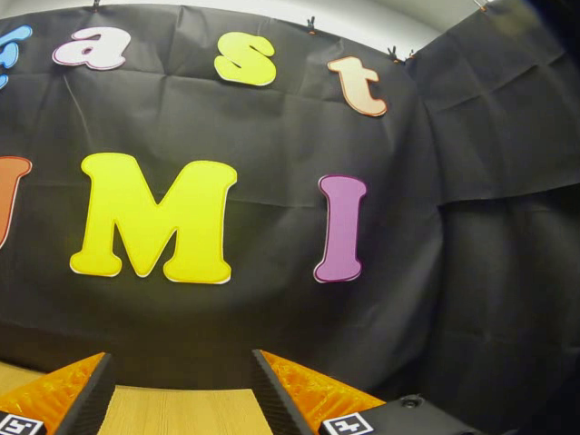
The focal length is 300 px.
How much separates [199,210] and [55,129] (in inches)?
17.91

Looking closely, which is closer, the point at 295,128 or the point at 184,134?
the point at 184,134

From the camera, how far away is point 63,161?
528mm

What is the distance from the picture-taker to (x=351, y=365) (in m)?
0.789

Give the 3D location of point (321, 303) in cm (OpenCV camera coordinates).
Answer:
(9.8, 25.8, 76.1)

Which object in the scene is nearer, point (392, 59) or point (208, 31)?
point (208, 31)

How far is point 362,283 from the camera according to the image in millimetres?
813

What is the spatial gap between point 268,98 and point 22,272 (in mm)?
854

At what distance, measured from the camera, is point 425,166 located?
37.94 inches

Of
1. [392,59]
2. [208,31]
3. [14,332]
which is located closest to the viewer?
[14,332]

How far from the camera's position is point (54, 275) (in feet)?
1.575

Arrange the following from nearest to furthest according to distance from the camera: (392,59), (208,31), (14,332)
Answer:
(14,332) < (208,31) < (392,59)

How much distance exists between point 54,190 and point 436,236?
114.3 cm

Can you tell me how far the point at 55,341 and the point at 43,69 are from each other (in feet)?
2.939

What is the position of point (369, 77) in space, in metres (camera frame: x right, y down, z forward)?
(0.356, -0.588, 0.982)

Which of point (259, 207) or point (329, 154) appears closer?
point (259, 207)

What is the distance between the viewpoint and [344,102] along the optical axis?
2.950 ft

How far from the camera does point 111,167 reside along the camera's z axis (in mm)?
583

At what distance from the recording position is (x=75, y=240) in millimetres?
518

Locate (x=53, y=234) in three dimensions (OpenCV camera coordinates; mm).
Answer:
(-524, 42, 492)

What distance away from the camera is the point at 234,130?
2.406 feet

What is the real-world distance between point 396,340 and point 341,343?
217 mm

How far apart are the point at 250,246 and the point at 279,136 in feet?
1.145
